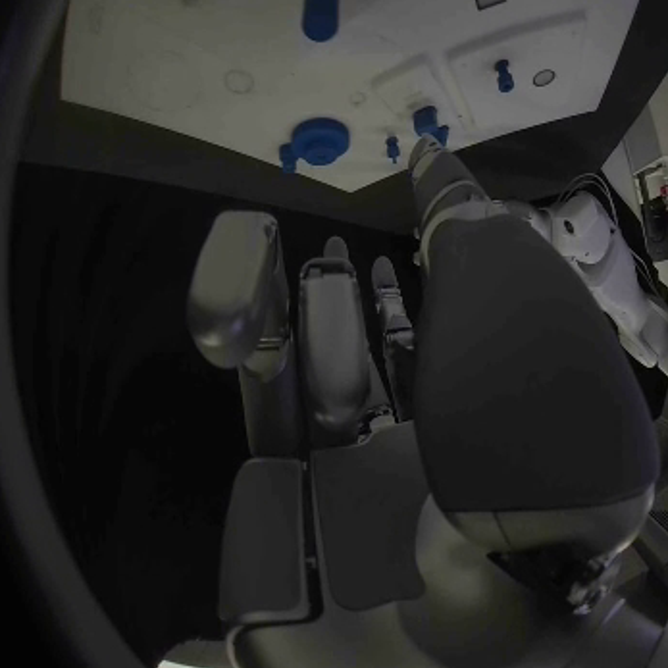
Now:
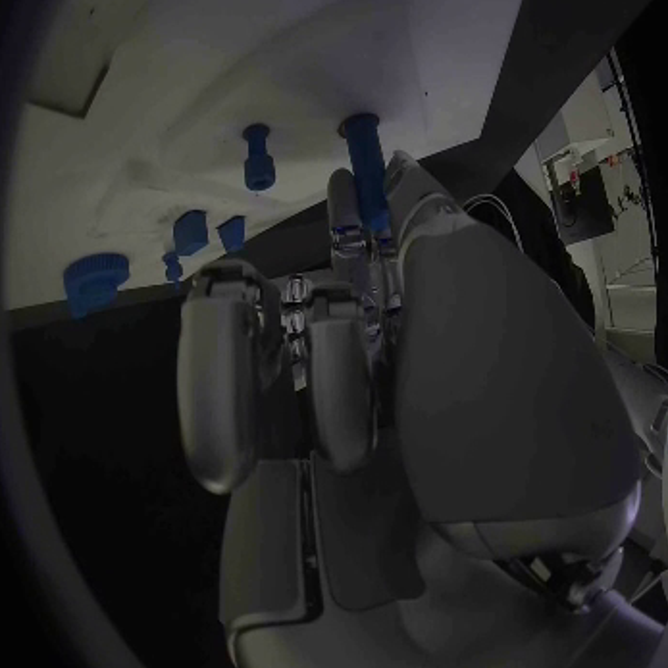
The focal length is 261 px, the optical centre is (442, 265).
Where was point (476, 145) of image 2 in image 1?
[591, 118]
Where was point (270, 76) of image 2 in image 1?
[524, 38]
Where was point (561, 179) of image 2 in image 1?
[652, 194]
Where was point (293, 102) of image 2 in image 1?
[524, 55]
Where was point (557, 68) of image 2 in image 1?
[646, 64]
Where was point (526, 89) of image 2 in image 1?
[627, 77]
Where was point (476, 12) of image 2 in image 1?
[607, 30]
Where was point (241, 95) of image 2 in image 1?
[508, 43]
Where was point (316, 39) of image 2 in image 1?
[547, 29]
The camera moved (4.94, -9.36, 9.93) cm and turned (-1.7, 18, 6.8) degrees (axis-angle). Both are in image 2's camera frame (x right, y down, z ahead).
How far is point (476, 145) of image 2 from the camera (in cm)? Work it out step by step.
Match in image 1: (591, 118)
Lens distortion: too large to triangulate
Estimated depth ≈ 24.6 cm
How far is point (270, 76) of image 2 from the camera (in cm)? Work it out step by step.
Match in image 1: (524, 38)
Lens distortion: too large to triangulate
Estimated depth ≈ 6.6 cm
